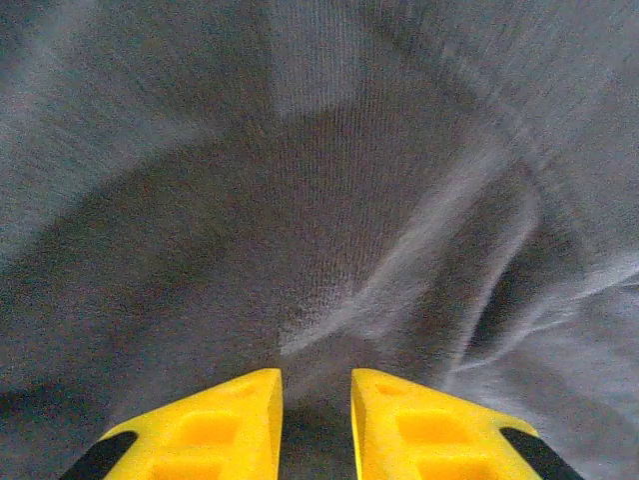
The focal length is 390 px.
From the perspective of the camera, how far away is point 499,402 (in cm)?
15.6

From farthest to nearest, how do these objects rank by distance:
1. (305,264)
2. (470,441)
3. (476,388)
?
(476,388), (305,264), (470,441)

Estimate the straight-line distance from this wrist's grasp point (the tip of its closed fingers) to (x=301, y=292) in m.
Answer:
0.029

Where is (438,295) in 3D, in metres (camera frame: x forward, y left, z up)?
(0.122, -0.039, -0.017)

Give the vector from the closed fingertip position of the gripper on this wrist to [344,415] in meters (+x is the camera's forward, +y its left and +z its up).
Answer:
(0.028, -0.009, -0.018)

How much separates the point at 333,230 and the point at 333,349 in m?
0.039

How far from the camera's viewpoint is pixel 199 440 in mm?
72

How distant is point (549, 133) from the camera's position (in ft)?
0.372

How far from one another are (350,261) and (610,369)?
0.137m

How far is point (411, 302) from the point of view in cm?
12.3

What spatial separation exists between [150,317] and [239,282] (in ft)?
0.084

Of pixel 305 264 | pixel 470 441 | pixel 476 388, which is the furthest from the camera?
pixel 476 388

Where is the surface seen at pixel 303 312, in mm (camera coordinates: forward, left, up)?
(114, 3, -21)

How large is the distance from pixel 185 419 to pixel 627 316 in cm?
17.6

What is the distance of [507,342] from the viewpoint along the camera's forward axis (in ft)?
0.439

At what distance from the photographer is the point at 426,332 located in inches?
4.86

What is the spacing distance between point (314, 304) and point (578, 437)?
15.4cm

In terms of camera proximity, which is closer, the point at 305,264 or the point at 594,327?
the point at 305,264

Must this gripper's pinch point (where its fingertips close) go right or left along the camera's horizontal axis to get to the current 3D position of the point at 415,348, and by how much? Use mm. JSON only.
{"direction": "right", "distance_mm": 32}

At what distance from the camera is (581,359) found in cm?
16.0

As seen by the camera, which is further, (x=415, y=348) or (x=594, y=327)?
(x=594, y=327)

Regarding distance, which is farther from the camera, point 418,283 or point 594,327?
point 594,327

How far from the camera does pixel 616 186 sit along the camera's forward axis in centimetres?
12.4

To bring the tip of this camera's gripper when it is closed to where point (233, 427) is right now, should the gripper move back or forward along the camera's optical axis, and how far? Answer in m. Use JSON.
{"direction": "back", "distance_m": 0.023}

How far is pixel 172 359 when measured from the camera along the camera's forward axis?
4.36 inches

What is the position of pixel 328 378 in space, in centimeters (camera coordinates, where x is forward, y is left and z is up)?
(12.2, -0.5, -4.3)
